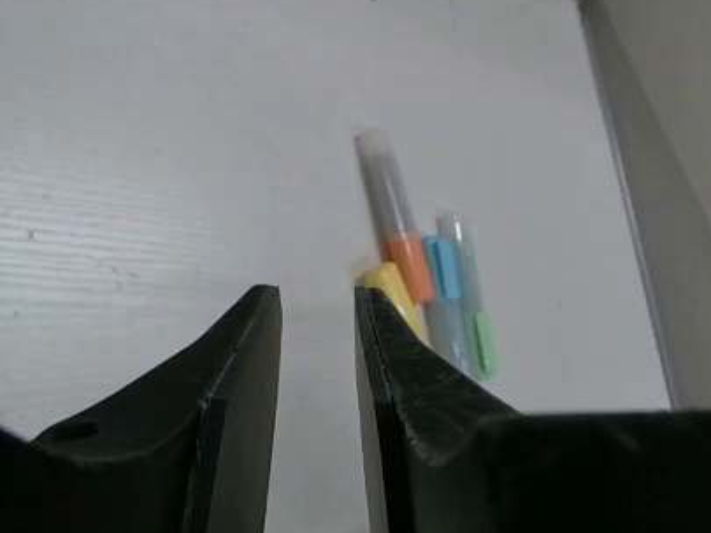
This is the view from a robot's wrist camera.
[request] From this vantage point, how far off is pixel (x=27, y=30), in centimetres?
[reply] 30.7 centimetres
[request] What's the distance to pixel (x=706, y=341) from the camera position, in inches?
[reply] 29.5 inches
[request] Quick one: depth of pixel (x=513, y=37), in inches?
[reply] 25.5 inches
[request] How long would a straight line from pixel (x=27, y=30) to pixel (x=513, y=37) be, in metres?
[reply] 0.469 metres
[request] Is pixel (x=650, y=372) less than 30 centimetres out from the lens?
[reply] No
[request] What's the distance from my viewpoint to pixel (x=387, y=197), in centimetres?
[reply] 44.3 centimetres
